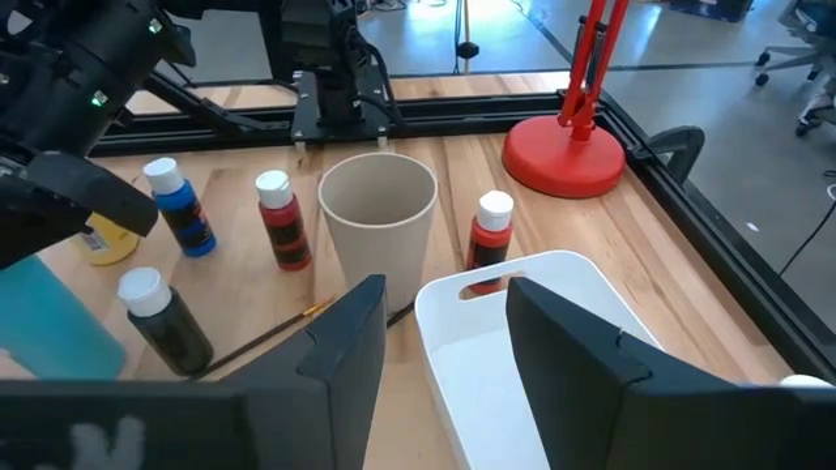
Question: Turn the photo upside down with a half-turn. Is the blue bottle located at 176,204 then to the right or left of the beige cup located at 378,209?
Answer: right

Question: In a horizontally flipped copy of this photo, is the blue bottle located at 176,204 to the left or right of the beige cup located at 378,209?
Answer: right

